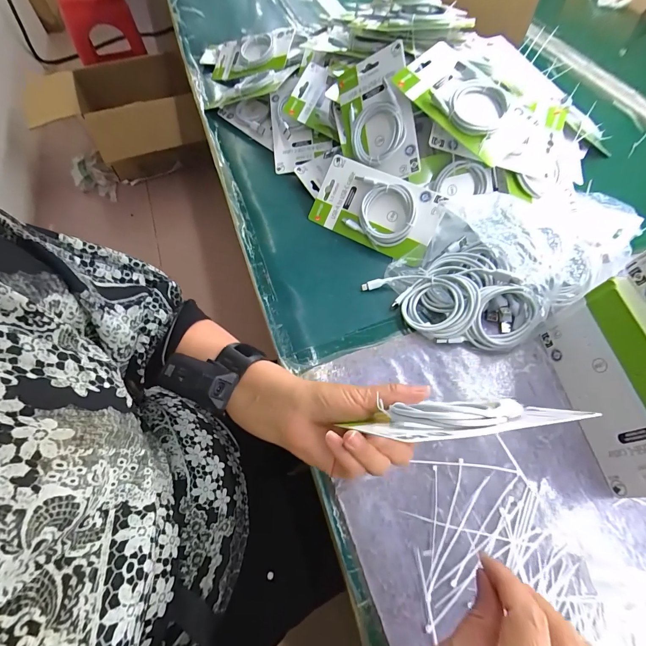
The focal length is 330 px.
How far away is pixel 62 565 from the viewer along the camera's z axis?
0.600 ft

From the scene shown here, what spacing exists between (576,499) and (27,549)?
420 millimetres

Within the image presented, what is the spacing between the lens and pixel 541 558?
28.9 cm

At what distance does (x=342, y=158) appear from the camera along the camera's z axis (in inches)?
18.67

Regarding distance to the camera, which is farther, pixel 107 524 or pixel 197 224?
pixel 197 224

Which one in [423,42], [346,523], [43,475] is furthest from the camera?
[423,42]

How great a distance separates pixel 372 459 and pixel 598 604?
0.238 m

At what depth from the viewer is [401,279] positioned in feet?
1.431

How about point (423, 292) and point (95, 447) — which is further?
point (423, 292)

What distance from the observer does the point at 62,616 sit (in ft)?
0.560

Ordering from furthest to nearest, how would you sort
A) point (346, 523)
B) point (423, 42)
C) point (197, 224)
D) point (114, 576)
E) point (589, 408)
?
point (197, 224) → point (423, 42) → point (589, 408) → point (346, 523) → point (114, 576)

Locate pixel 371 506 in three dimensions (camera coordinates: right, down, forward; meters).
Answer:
(0.045, 0.172, 0.308)

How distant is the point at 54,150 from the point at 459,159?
202.0 centimetres

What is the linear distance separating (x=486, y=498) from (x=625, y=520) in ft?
0.425

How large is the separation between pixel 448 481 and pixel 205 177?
1677mm

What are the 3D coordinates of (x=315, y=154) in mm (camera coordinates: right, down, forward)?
(-12, -283, 550)

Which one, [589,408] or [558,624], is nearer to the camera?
[558,624]

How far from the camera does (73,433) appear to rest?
0.189 m

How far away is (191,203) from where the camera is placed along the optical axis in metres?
1.666

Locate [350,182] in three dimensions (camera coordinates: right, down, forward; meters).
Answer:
(0.039, -0.204, 0.475)

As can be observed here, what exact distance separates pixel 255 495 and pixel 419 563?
30.4 centimetres

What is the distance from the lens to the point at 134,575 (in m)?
0.203

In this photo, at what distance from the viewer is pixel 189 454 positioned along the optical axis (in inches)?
14.24
